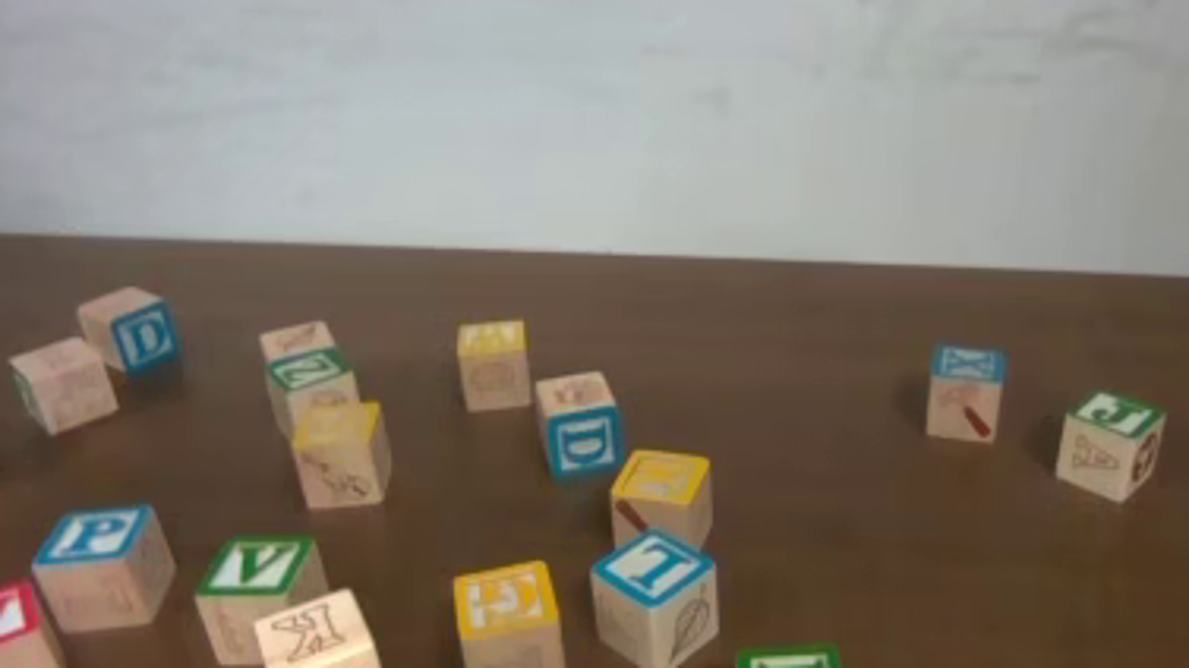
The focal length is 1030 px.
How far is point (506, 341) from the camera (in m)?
0.481
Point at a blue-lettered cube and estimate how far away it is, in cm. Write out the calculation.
Pixel: (102, 565)
Edge pixels: (97, 513), (109, 628)
Apparent span = √((109 - 97)² + (628 - 513)²) = 116 px
Actual span ≈ 4.1 cm
Depth = focal length × actual span / apparent span = 1030 × 4.1 / 116 = 36.4 cm
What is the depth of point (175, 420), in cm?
48.2
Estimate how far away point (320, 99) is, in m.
0.627
